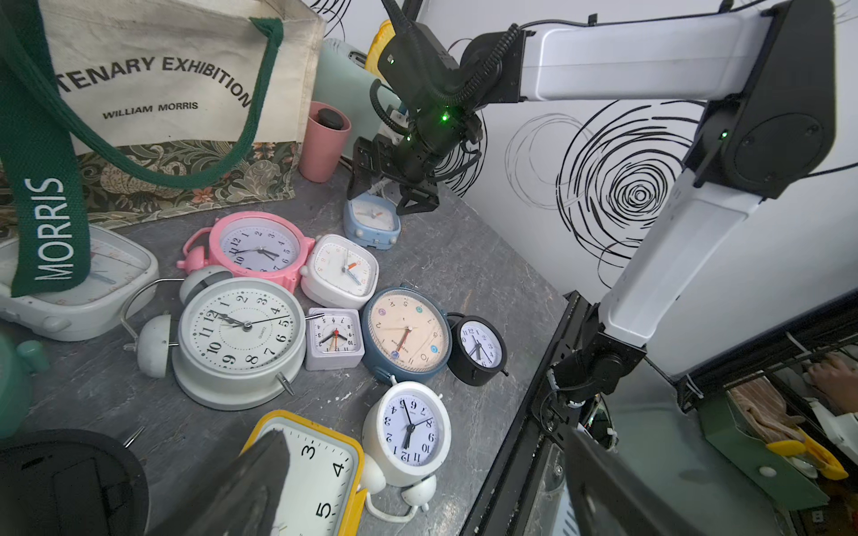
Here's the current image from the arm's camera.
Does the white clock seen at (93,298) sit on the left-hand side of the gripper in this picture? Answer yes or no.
Yes.
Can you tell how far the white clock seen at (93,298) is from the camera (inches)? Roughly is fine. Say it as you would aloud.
Ten inches.
